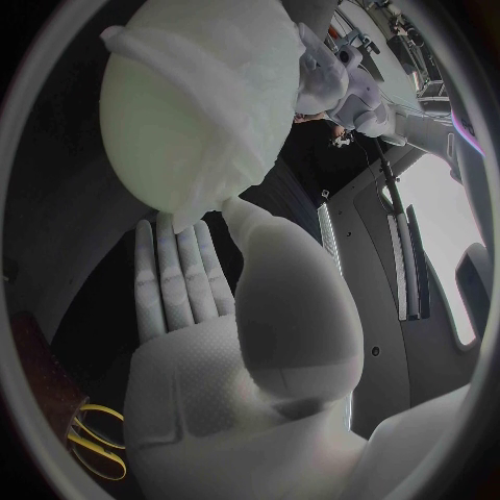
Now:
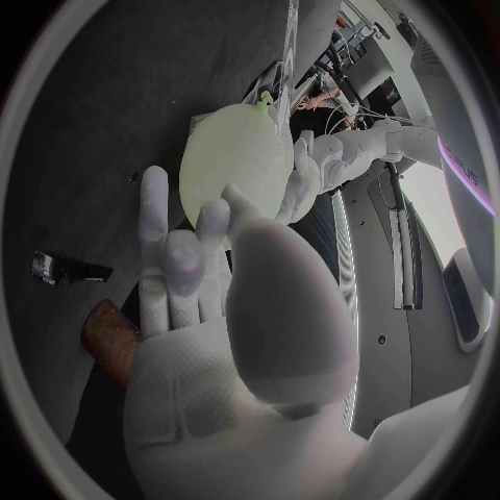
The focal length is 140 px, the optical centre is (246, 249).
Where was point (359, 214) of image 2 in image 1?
[346, 225]
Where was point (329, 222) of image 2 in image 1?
[316, 234]
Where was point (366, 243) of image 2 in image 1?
[354, 254]
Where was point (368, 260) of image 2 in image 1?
[357, 272]
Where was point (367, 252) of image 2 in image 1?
[355, 263]
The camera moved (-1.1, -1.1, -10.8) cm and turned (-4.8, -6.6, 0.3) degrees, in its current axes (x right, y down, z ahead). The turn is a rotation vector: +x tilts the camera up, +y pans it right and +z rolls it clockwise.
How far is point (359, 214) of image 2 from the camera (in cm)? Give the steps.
Same point in image 1: (346, 225)
Lens distortion: too large to triangulate
Depth by eye ≈ 166.5 cm
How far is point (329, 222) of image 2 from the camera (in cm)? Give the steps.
Same point in image 1: (316, 234)
Lens distortion: too large to triangulate
Depth by eye ≈ 183.7 cm
